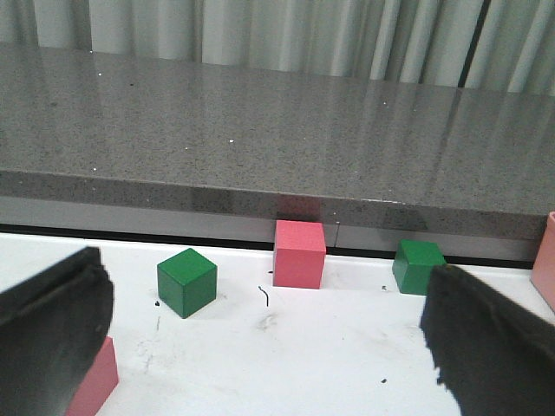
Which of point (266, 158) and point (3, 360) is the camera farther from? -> point (266, 158)
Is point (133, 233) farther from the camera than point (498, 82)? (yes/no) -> no
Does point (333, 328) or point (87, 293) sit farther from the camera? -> point (333, 328)
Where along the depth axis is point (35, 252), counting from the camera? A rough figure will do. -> 538 millimetres
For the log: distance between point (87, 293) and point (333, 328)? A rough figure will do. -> 423 millimetres
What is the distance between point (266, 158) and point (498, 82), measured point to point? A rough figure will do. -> 806 millimetres
